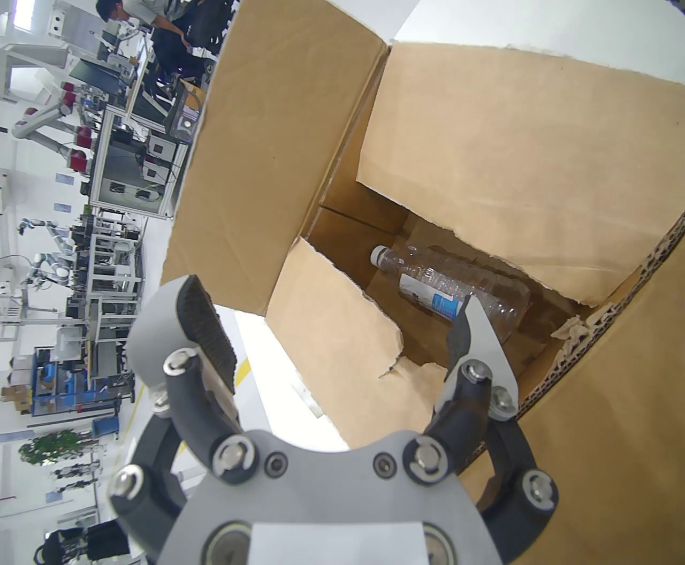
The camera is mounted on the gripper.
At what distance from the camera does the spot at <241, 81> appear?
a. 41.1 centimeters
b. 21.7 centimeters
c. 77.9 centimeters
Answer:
b.
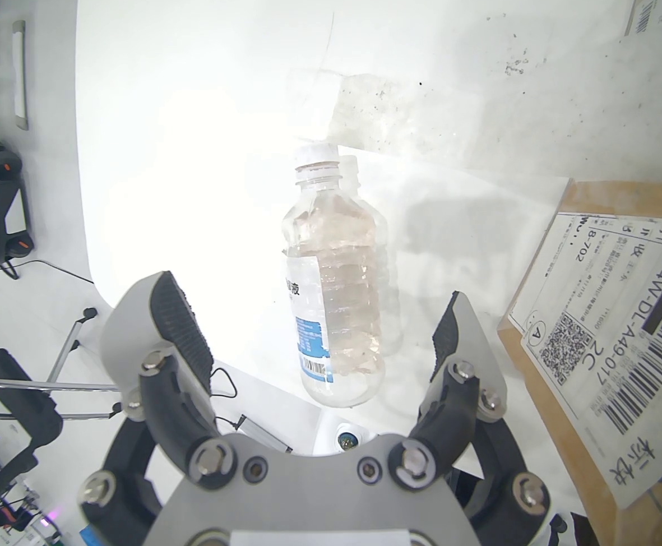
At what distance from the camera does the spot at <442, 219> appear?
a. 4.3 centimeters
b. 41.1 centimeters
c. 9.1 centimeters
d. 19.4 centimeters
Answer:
d.
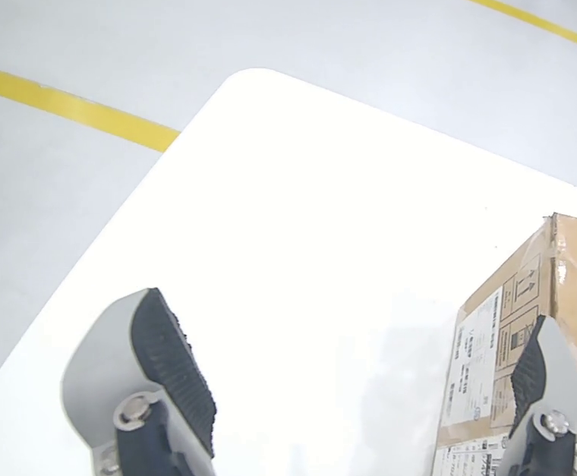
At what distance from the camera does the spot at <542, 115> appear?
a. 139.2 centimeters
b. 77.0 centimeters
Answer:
a.
